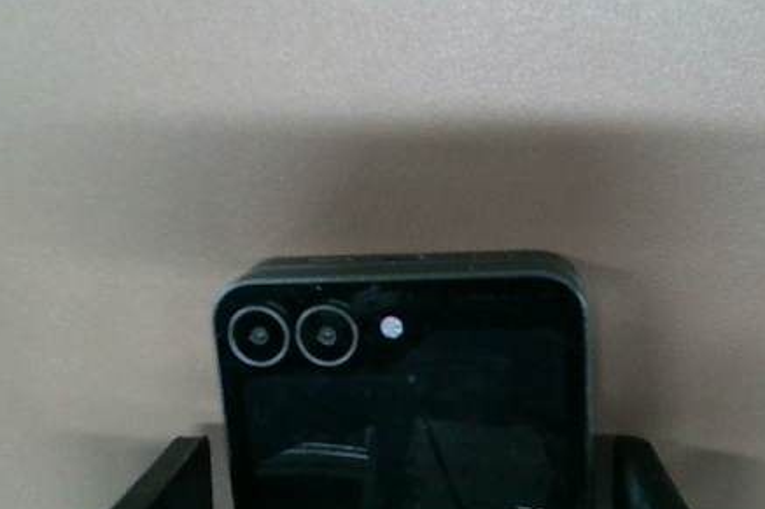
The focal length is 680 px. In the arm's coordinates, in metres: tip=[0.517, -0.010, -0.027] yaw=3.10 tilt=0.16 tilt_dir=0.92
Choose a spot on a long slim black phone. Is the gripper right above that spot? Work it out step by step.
Long slim black phone: at (407, 390)
Where the gripper would land: (411, 454)
Gap right in the image ≈ 0.005 m
Gap up in the image ≈ 0.036 m
Image right, in the arm's axes = (cos(yaw), sin(yaw)) = (cos(3.10), sin(3.10)) = (-0.999, 0.042)
Image up, in the arm's axes = (-sin(yaw), cos(yaw)) = (-0.042, -0.999)
Move = gap right × image right + gap up × image up = 0.005 × (-0.999, 0.042) + 0.036 × (-0.042, -0.999) = (-0.007, -0.036) m
Goal = tip + move = (0.517, -0.010) + (-0.007, -0.036) = (0.510, -0.046) m
Length of the move = √((-0.007)² + (-0.036)²) = 0.037 m
Lined up (within 0.02 m)? 0.037 ≥ 0.02, so no
